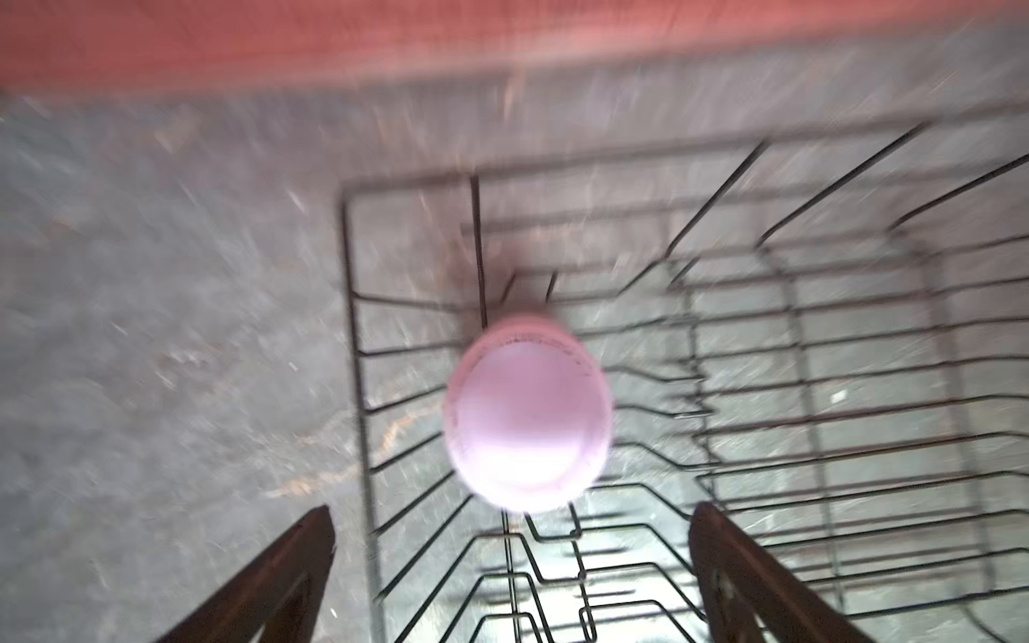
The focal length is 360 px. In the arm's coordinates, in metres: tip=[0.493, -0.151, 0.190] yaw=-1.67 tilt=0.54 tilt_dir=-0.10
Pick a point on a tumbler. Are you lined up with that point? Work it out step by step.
Tumbler: at (527, 422)
Going straight down, the gripper lands at: (511, 479)
Gap right in the picture ≈ 0.005 m
Gap up in the picture ≈ 0.019 m
Picture right, in the arm's axes = (cos(yaw), sin(yaw)) = (cos(-1.67), sin(-1.67)) = (-0.099, -0.995)
Picture up, in the arm's axes = (-sin(yaw), cos(yaw)) = (0.995, -0.099)
Move = gap right × picture right + gap up × picture up = 0.005 × (-0.099, -0.995) + 0.019 × (0.995, -0.099) = (0.018, -0.007) m
Goal = tip + move = (0.493, -0.151) + (0.018, -0.007) = (0.511, -0.158) m
Length of the move = √(0.018² + (-0.007)²) = 0.019 m
Lined up (within 0.02 m)? 0.019 < 0.02, so yes
